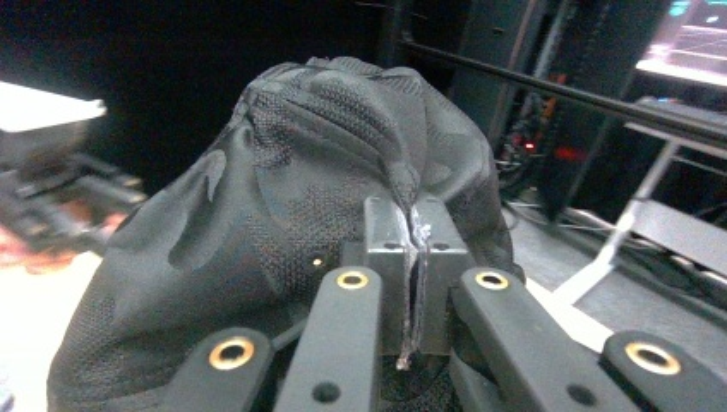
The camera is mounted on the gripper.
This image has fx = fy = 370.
What's the depth of the cap at (x=283, y=198) in this frame? I'd estimate 4.8 inches.
Answer this for the image: the spot at pixel (x=672, y=186) closer to the camera than the spot at pixel (x=362, y=301)? No
For this image, is the spot at pixel (x=170, y=354) less than 2 inches away from the camera? No
Given 190 inches, is the spot at pixel (x=609, y=196) nearer the camera than that? Yes
What distance is the spot at pixel (x=132, y=74) from the camera at? The depth is 42.2 inches.
What is the Euclidean distance between the spot at pixel (x=300, y=182) and the cap at (x=283, y=198)? roughly 0.4 inches
